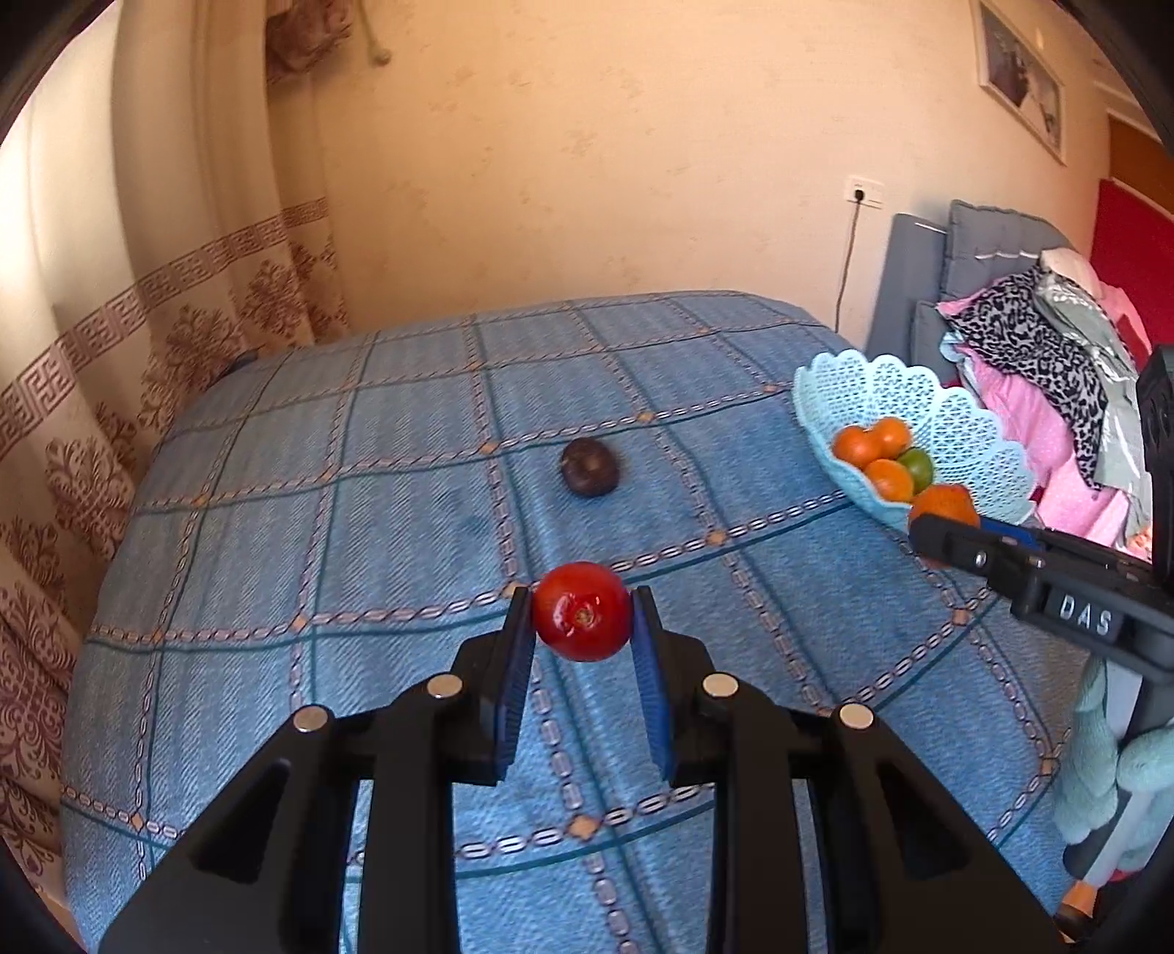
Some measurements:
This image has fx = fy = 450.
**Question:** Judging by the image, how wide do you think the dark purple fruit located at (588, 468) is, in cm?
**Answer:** ~3.8 centimetres.

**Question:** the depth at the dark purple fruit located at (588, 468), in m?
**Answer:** ~0.288 metres.

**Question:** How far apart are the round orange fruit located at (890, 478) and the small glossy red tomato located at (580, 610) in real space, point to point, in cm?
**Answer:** ~25.4 centimetres.

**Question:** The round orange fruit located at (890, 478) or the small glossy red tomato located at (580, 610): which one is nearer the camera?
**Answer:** The small glossy red tomato.

